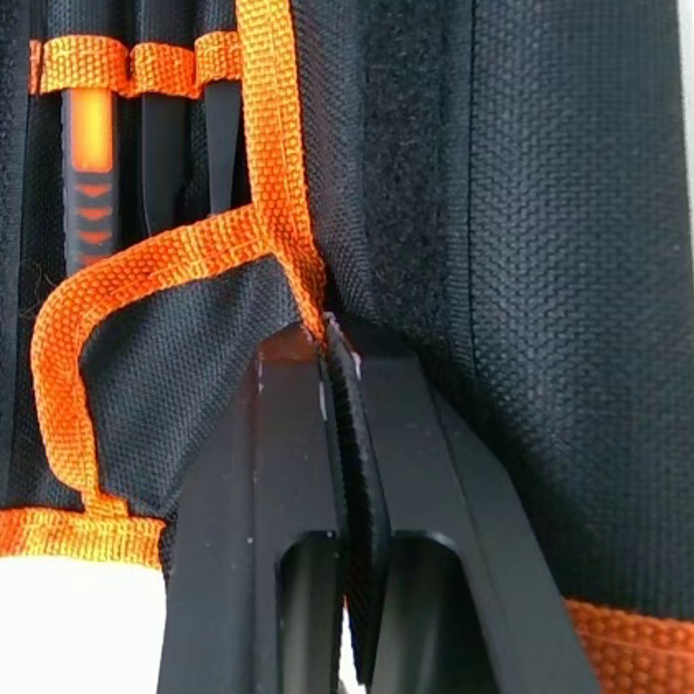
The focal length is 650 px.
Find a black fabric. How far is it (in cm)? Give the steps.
Pixel: (497, 159)
Edge pixels: (331, 273), (688, 248)
Size in the image = √((688 − 331)² + (273 − 248)²) = 358 px
Real size ≈ 4.5 cm
Distance from the camera = focal length × real size ÷ size in the image = 650 × 4.5 ÷ 358 = 8.2 cm
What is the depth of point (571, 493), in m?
0.072
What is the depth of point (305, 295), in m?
0.097
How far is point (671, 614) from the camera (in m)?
0.068
